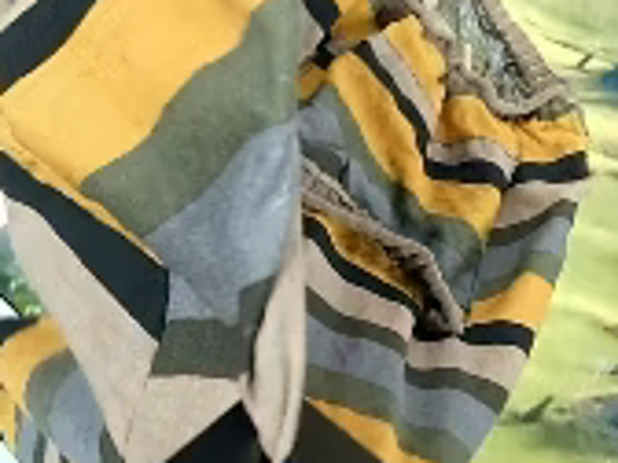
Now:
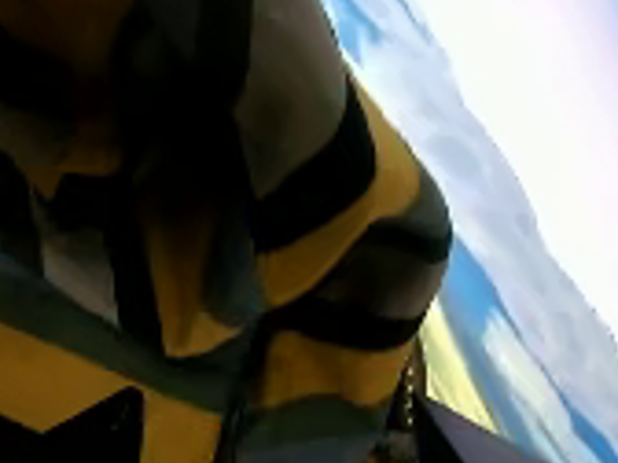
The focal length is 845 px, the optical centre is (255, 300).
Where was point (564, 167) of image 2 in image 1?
out of view
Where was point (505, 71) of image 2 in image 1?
out of view
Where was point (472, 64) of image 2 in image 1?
out of view
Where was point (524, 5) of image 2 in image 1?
out of view
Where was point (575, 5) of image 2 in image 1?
out of view
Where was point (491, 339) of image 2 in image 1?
out of view
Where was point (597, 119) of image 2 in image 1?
out of view
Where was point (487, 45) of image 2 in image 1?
out of view
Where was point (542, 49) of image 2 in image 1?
out of view
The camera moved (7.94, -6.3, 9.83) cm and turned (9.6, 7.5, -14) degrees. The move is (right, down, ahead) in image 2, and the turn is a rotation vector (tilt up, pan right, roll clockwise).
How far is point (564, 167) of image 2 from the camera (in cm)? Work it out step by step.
Match in image 1: out of view, so can't triangulate
Estimated depth ~ 45.1 cm
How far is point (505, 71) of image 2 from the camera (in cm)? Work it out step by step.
Match in image 1: out of view, so can't triangulate
Estimated depth ~ 44.8 cm
